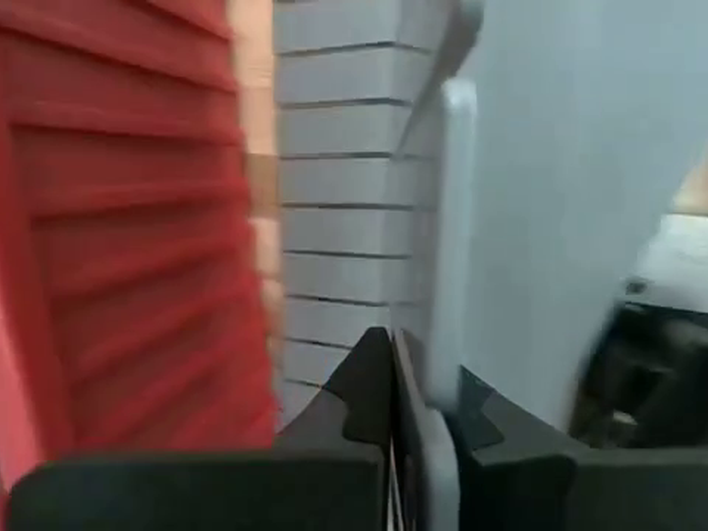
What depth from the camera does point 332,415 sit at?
0.217ft

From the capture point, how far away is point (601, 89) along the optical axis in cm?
25.4

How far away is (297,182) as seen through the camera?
30.2 centimetres

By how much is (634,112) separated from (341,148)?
0.532 ft

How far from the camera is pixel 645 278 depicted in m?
0.27

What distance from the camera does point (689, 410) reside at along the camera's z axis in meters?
0.16

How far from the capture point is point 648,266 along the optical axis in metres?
0.26

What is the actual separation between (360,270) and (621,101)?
0.567 feet

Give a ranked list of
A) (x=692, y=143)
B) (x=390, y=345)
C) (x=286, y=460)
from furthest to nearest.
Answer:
(x=692, y=143), (x=390, y=345), (x=286, y=460)

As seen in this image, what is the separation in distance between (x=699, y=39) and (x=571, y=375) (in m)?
0.19

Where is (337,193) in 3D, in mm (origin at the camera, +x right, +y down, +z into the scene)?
(-11, -44, 297)

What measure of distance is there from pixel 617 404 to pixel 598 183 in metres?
0.12

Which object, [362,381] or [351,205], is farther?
[351,205]

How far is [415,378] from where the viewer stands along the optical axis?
81 millimetres

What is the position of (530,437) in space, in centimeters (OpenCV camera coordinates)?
(2.2, 2.2, 6.0)

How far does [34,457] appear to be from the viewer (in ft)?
0.47

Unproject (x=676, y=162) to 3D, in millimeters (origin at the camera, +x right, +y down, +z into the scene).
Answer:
(173, -55, 255)

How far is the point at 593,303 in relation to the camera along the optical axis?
273 millimetres

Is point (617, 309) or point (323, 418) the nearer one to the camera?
point (323, 418)

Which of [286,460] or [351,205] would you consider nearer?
[286,460]

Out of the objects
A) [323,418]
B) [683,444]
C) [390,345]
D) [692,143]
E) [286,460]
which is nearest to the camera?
[286,460]

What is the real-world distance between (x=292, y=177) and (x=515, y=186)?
13.5 centimetres
